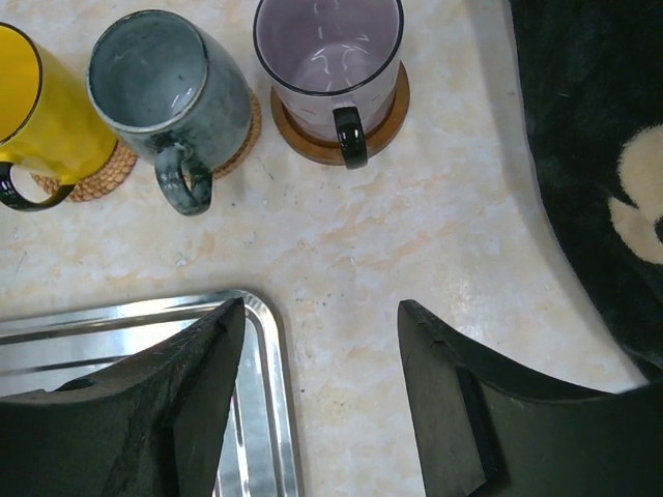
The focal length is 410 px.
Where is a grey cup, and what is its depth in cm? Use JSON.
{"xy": [167, 87], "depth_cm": 31.5}
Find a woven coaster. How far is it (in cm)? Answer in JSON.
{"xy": [97, 185], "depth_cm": 33.8}
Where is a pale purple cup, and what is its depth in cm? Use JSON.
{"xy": [327, 52], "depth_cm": 30.5}
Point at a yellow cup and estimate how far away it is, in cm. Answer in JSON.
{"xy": [54, 135], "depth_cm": 27.3}
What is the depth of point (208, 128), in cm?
25.7
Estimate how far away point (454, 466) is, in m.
0.086
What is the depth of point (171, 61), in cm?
29.9
